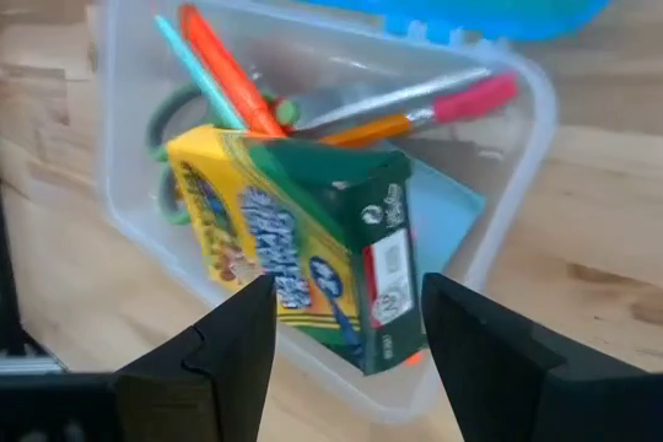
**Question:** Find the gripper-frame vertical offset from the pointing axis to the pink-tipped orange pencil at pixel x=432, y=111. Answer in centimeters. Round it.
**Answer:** Shift 4 cm up.

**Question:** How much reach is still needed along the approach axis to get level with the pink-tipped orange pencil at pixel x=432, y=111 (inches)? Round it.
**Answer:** Looks like 2 in.

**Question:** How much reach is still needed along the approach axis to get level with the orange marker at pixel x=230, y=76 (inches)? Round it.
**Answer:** Looks like 3 in.

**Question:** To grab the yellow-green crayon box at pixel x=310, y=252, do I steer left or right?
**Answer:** Left for the yellow-green crayon box at pixel x=310, y=252.

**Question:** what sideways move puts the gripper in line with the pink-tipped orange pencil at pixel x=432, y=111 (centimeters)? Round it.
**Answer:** 3 cm to the right, more or less.

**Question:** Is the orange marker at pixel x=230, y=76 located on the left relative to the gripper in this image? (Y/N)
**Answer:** Y

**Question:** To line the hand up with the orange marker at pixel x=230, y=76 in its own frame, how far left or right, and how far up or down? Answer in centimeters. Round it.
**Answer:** Move the gripper 5 cm to the left and 5 cm up.

